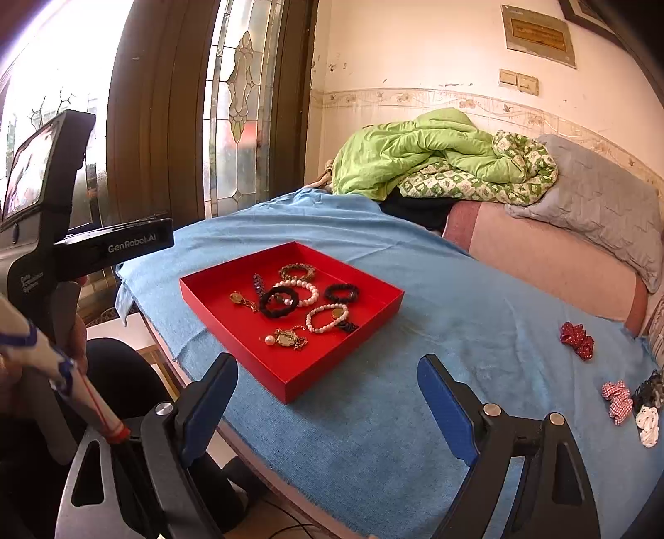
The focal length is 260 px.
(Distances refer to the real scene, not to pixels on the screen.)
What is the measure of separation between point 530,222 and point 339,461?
0.77 m

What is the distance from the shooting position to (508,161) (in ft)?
1.78

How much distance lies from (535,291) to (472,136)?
1.775 ft

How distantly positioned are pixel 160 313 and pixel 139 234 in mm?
265

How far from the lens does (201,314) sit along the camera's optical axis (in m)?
0.29

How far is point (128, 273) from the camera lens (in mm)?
429

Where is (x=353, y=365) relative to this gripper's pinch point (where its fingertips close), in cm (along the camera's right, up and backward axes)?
(2.8, -5.3, -14.7)

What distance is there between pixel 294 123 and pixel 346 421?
4.435 ft

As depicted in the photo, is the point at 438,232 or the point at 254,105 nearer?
the point at 438,232

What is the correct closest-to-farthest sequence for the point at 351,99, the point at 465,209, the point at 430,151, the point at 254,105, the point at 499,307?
the point at 499,307 < the point at 465,209 < the point at 430,151 < the point at 254,105 < the point at 351,99

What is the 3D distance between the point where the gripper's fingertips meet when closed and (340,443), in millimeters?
122

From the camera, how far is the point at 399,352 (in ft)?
0.99

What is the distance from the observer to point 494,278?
1.760ft

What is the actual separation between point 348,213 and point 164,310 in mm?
563

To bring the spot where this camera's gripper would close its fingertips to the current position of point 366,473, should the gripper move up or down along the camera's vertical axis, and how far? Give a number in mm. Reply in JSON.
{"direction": "down", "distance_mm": 120}

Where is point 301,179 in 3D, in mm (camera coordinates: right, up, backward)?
(-143, 595, -1323)

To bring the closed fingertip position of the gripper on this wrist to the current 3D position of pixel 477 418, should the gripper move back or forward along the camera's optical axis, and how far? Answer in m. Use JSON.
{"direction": "back", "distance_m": 0.063}

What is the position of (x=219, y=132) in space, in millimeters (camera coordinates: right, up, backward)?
(-466, 668, -881)

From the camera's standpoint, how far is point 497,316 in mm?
390

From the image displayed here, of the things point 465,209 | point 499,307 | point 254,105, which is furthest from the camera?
point 254,105

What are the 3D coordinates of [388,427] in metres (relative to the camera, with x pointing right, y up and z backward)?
(0.057, -0.132, -0.208)

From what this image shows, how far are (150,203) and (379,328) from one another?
964 millimetres

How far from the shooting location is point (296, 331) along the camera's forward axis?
0.31 m

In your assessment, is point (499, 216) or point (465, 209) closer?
point (499, 216)

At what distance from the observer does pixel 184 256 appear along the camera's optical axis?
0.46m

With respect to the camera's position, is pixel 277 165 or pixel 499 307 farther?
pixel 277 165

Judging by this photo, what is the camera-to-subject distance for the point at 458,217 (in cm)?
70.3
